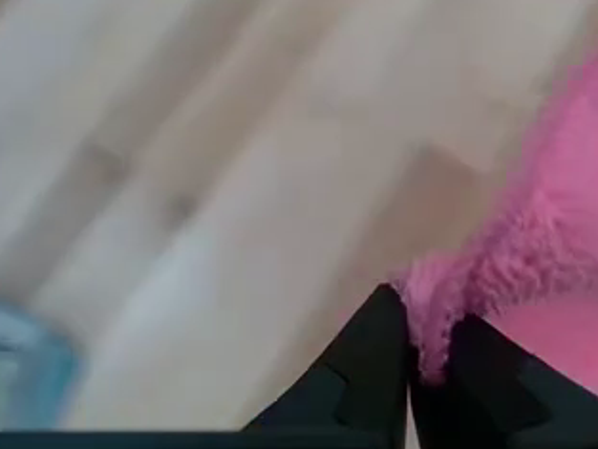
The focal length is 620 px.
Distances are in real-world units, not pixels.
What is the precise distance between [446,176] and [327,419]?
0.339 metres

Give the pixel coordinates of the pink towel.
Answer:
(463, 295)

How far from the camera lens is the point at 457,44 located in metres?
0.406

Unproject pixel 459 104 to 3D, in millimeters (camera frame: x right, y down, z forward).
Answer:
(105, -79, 396)

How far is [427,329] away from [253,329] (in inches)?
10.88

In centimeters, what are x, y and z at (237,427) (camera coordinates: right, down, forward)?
(-3.2, 11.0, 34.3)

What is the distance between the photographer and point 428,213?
377mm

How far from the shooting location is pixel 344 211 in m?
0.374

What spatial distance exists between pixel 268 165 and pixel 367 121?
6.9 cm

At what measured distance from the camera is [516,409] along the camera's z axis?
0.061 metres

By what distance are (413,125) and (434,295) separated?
0.308m

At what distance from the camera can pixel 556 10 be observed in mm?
418

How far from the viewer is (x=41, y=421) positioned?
0.320m

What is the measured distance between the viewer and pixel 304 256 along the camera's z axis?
1.203 ft

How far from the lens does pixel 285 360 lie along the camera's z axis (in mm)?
352

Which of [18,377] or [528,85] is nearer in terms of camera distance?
[18,377]

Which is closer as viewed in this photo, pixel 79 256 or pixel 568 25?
pixel 79 256
